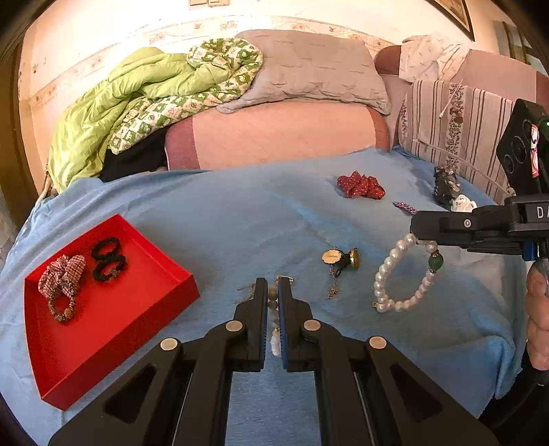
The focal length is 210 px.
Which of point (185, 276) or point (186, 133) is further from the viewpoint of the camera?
point (186, 133)

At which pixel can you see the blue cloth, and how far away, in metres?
(240, 223), 0.339 metres

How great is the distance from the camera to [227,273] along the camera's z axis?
0.249 metres

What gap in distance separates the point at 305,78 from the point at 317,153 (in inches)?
10.43

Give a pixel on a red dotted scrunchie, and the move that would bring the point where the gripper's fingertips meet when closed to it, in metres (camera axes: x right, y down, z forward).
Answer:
(360,185), offset (0.170, -0.119, 0.247)

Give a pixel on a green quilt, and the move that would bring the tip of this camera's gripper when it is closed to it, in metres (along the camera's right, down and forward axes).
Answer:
(144,103), offset (-0.420, -0.446, 0.374)

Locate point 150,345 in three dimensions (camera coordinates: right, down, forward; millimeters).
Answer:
(-123, 117, 160)

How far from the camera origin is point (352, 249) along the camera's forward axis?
249 mm

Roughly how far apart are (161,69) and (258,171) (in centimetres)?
47.4

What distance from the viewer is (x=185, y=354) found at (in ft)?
0.215

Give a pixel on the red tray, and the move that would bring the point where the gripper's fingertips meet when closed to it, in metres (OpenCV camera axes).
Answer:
(113, 316), offset (-0.186, 0.067, 0.048)

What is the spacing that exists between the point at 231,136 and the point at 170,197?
268mm

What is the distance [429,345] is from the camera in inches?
5.60

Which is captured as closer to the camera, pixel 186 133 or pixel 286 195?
pixel 286 195

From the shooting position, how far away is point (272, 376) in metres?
0.144

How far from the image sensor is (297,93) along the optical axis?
570 millimetres

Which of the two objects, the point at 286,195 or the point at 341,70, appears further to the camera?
the point at 341,70

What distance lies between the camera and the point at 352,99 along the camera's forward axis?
2.072 feet

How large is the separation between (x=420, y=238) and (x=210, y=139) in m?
0.588

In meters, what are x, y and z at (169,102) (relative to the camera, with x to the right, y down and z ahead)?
(-0.309, -0.378, 0.489)

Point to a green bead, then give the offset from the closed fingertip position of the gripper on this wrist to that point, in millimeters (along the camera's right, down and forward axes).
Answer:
(435, 261), offset (108, -13, -23)

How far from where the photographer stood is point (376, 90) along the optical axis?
2.056 feet

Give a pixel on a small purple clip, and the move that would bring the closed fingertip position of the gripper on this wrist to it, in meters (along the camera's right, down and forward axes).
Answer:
[405, 208], offset (0.260, -0.076, 0.224)
